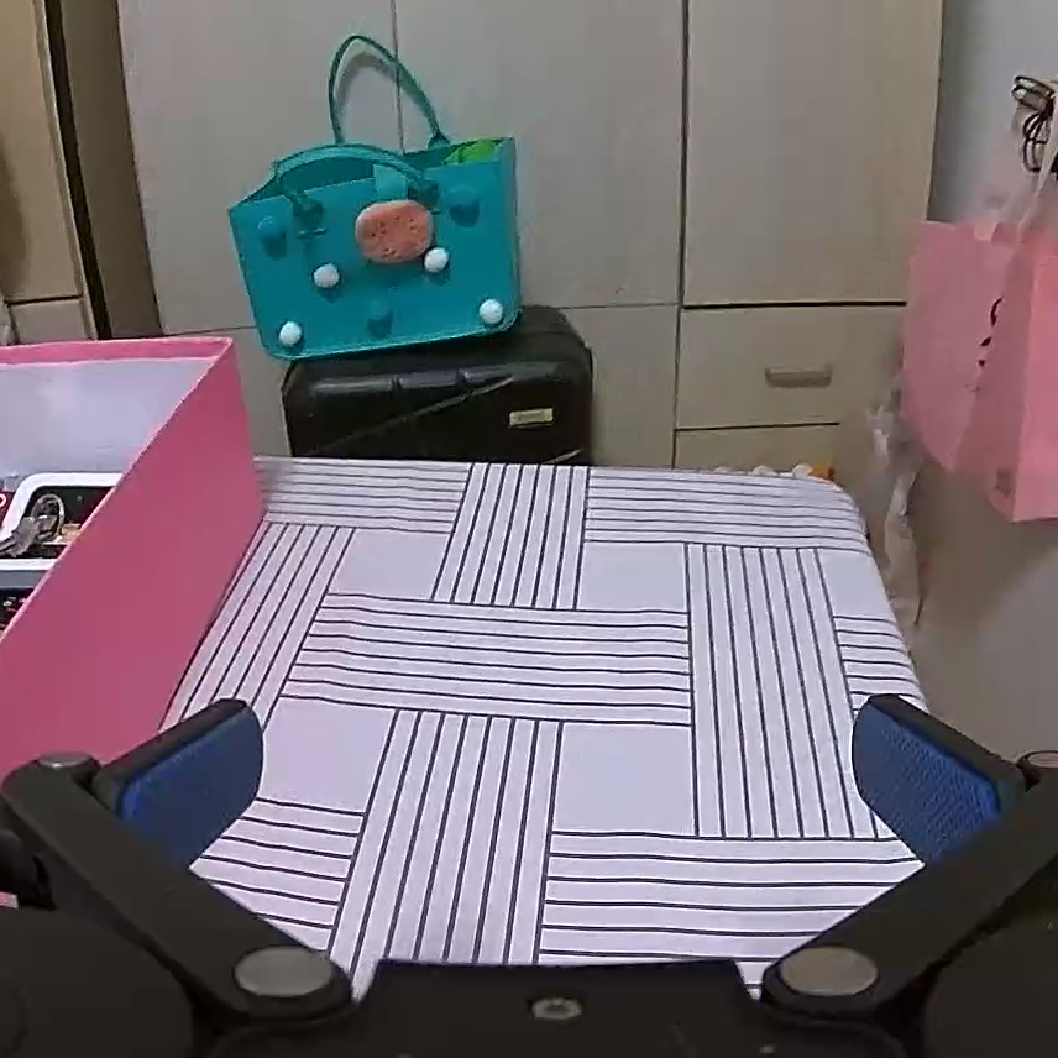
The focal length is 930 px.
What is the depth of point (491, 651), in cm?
43.3
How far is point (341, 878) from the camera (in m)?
0.321
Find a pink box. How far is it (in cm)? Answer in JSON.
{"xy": [88, 666], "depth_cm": 32.0}
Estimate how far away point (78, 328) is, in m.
1.302
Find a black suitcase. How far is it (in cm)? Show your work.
Location: (493, 398)
Edges: (283, 385), (592, 385)
Apparent span = 592 - 283 = 309 px
True span ~ 35.9 cm
Depth = focal length * true span / apparent span = 930 * 35.9 / 309 = 108.0 cm
